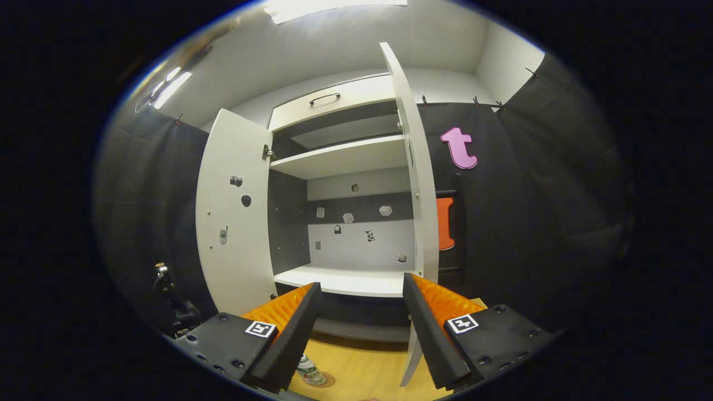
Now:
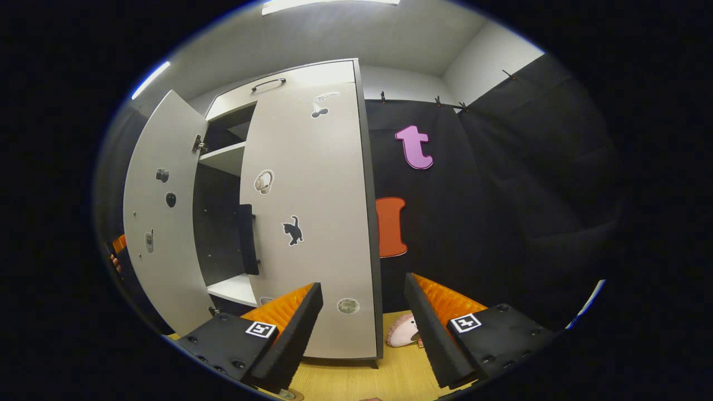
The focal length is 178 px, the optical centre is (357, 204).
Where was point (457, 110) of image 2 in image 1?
[494, 109]
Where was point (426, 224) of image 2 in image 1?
[473, 221]
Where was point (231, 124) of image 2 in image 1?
[294, 134]
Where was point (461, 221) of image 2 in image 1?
[505, 219]
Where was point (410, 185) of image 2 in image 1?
[457, 184]
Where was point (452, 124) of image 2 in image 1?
[492, 124]
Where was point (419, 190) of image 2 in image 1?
[465, 188]
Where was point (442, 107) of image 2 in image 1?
[480, 107]
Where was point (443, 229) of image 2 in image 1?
[488, 225]
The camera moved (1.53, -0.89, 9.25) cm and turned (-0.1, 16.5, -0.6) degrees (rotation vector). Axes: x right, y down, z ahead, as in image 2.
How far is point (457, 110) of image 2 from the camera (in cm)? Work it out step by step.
In image 1: (494, 109)
Lens distortion: too large to triangulate
Depth by eye ≈ 91.9 cm
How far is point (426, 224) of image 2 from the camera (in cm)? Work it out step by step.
In image 1: (473, 221)
Lens distortion: too large to triangulate
Depth by eye ≈ 82.4 cm
